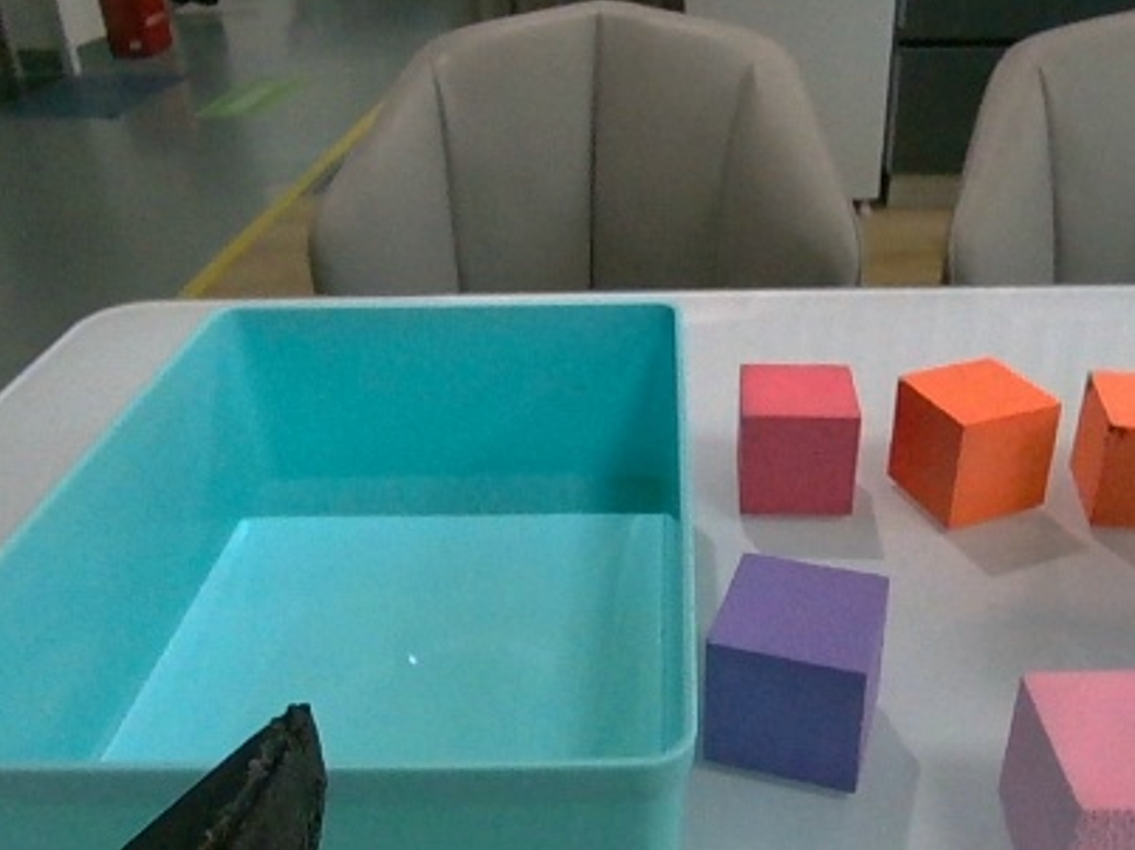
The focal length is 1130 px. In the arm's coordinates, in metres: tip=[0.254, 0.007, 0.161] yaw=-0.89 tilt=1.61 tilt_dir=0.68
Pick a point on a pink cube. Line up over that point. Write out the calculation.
Pink cube: at (1130, 831)
Going straight down, the gripper lands: below the picture
Error right in the picture ≈ 0.141 m
Error up in the picture ≈ 0.163 m
Picture right, in the arm's axes = (cos(yaw), sin(yaw)) = (cos(-0.89), sin(-0.89)) = (0.629, -0.777)
Picture up, in the arm's axes = (-sin(yaw), cos(yaw)) = (0.777, 0.629)
Move = error right × picture right + error up × picture up = 0.141 × (0.629, -0.777) + 0.163 × (0.777, 0.629) = (0.215, -0.007) m
Target = tip + move = (0.254, 0.007) + (0.215, -0.007) = (0.469, 0.000) m
Distance to move = √(0.215² + (-0.007)²) = 0.215 m
Lined up before the move (within 0.02 m)? 0.215 ≥ 0.02, so no
